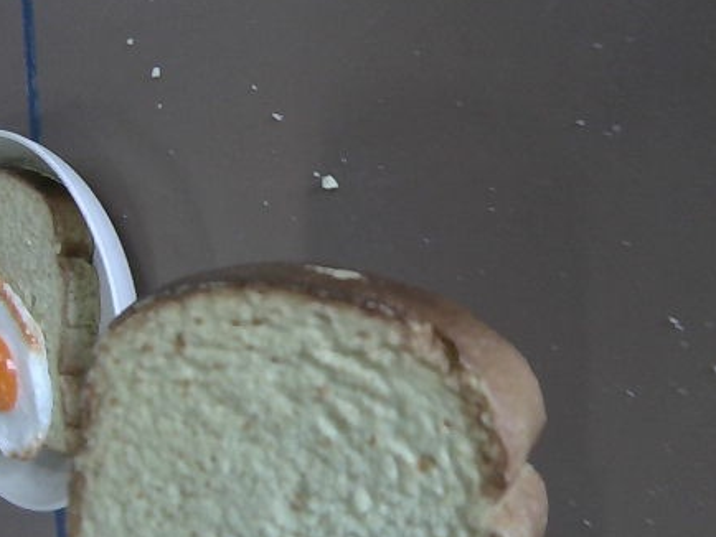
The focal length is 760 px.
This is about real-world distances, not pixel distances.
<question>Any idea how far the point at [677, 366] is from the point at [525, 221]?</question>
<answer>around 6.6 cm</answer>
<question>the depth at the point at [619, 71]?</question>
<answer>around 22.9 cm</answer>
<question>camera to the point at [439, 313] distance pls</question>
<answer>around 13.3 cm</answer>
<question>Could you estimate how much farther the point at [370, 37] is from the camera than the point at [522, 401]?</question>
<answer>around 15.1 cm</answer>
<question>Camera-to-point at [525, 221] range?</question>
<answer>around 25.5 cm</answer>
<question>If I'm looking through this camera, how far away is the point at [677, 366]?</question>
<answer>around 23.0 cm</answer>
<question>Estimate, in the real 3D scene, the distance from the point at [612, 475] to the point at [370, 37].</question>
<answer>around 17.7 cm</answer>
